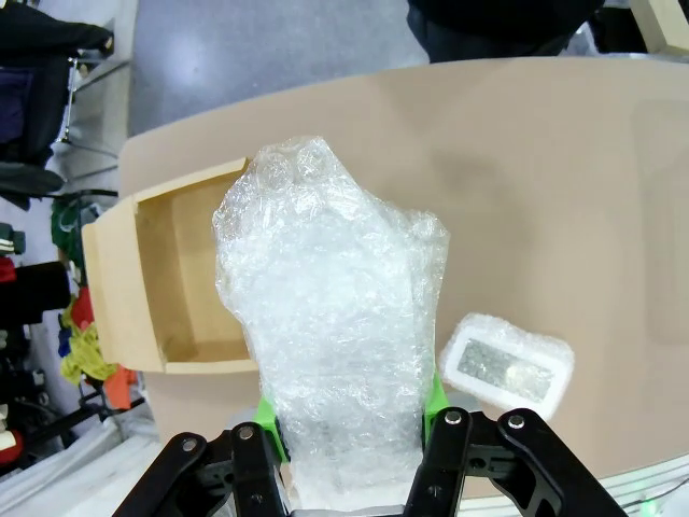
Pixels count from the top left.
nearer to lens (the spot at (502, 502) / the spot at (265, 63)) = spot at (502, 502)
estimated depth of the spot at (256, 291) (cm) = 10.6
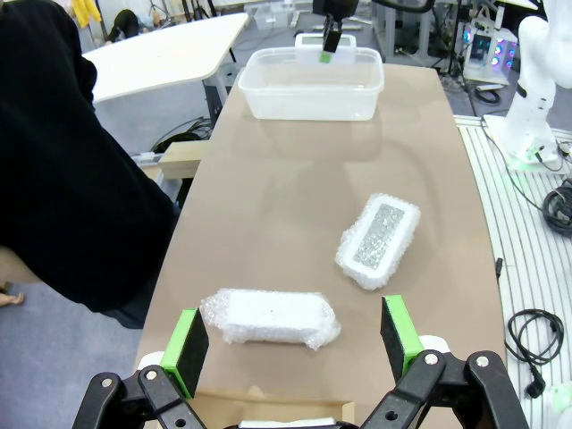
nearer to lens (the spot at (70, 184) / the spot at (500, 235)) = spot at (70, 184)
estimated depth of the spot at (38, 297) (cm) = 157.7
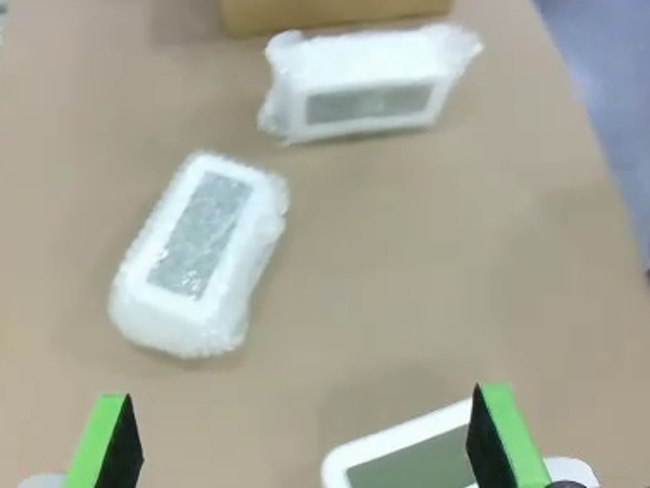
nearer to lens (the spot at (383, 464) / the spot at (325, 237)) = spot at (383, 464)
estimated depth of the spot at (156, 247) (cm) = 43.0
